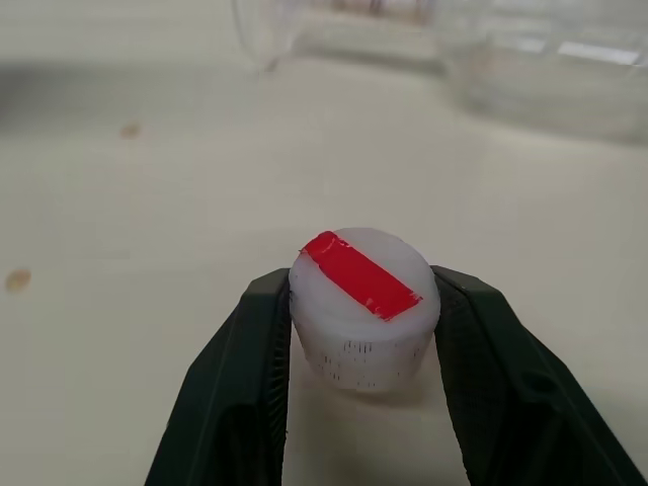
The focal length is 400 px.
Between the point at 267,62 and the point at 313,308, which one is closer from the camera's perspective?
the point at 313,308

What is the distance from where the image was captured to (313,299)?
8.4 centimetres

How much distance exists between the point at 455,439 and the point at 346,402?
2.3cm

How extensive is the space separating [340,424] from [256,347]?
0.029 m

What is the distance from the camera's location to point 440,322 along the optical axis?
0.286ft

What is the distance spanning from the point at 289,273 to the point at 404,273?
0.085 feet

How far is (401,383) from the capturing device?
8.5 centimetres

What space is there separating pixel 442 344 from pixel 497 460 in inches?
0.99

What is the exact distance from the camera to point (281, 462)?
70 mm

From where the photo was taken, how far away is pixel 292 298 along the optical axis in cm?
8.7

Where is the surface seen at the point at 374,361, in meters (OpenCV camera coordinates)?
(0.011, 0.024, 0.080)

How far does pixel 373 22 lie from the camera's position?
9.78 inches

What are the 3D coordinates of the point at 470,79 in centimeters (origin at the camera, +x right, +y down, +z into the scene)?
(7.8, -8.5, 20.4)

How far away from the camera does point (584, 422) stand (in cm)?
5.9

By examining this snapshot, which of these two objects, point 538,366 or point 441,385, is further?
point 441,385

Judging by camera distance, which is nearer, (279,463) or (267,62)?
(279,463)

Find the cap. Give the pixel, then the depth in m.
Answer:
(363, 303), 0.081 m

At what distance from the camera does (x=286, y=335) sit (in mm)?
79
